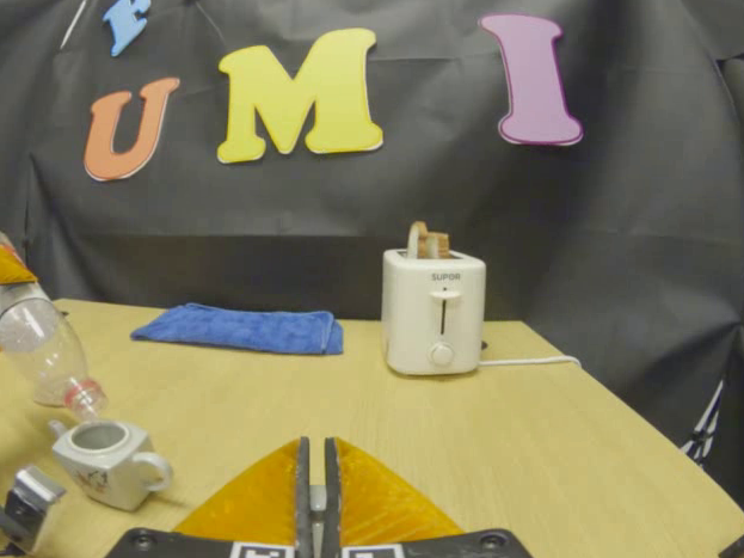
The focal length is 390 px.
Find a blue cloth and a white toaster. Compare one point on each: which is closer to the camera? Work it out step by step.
Blue cloth: pixel (269, 332), depth ≈ 66.4 cm
White toaster: pixel (434, 287), depth ≈ 46.0 cm
Depths: 46.0 < 66.4
Closer to the camera: white toaster
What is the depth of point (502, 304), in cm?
69.7
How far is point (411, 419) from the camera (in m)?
0.383
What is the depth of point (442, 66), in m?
0.575
